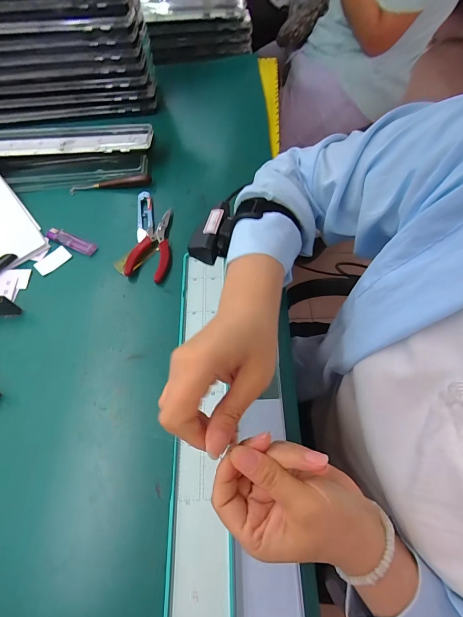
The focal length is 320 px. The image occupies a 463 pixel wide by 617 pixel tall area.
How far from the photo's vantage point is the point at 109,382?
362 millimetres

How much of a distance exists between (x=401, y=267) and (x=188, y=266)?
259mm

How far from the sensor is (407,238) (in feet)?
0.835

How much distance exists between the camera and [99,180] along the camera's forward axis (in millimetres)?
508

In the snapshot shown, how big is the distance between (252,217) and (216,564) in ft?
1.037

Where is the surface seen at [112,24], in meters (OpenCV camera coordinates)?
(-0.174, -0.414, 0.470)

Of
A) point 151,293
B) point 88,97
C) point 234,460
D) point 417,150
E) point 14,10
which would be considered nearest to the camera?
point 234,460

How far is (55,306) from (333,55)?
2.890 feet

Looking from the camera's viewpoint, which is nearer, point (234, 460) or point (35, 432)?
point (234, 460)

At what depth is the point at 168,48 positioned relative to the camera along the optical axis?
2.114 ft

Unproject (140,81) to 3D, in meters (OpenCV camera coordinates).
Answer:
(-0.154, -0.387, 0.548)

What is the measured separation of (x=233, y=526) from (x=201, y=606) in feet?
0.372

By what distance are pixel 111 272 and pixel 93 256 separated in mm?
40

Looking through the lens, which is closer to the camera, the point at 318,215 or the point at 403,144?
the point at 403,144

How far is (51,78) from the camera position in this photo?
542 mm

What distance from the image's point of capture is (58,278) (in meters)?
0.433

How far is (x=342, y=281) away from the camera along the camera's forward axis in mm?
570

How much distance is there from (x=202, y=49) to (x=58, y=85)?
0.976ft

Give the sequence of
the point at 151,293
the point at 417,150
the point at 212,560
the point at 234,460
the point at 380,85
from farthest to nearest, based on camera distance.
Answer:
1. the point at 380,85
2. the point at 151,293
3. the point at 212,560
4. the point at 417,150
5. the point at 234,460

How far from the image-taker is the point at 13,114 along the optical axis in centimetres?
57.8

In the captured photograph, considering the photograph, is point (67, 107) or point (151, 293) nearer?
point (151, 293)

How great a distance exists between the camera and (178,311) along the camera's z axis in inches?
15.79

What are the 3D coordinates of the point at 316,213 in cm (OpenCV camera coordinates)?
(9.4, -10.5, 35.7)
